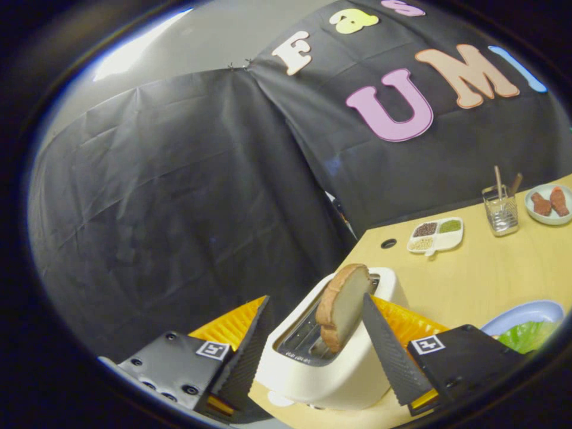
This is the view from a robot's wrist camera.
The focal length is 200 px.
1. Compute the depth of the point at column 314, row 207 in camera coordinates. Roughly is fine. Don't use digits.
eighty-six centimetres
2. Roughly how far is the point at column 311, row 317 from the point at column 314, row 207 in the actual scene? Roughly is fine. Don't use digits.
sixty-nine centimetres
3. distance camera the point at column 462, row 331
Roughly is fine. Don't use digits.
five centimetres
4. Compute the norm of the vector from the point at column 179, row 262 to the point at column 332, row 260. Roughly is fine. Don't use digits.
sixty-five centimetres
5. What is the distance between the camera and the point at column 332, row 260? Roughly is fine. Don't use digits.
eighty-six centimetres
